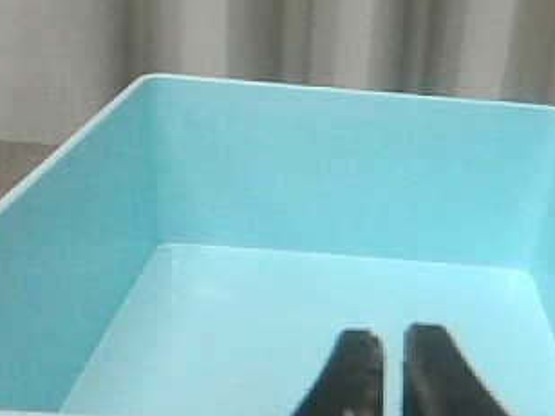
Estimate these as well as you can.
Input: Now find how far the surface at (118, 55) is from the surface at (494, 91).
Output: about 284 mm
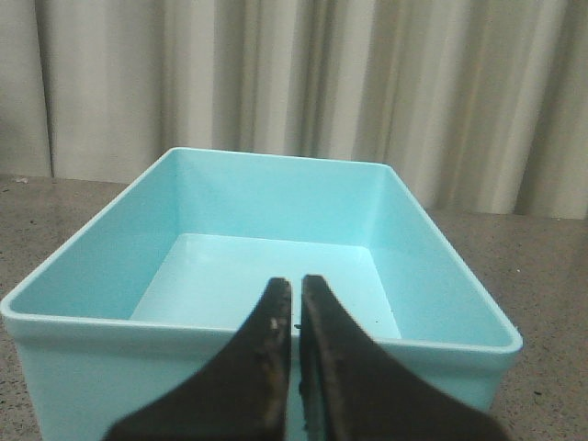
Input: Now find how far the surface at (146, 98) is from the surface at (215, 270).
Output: about 318 mm
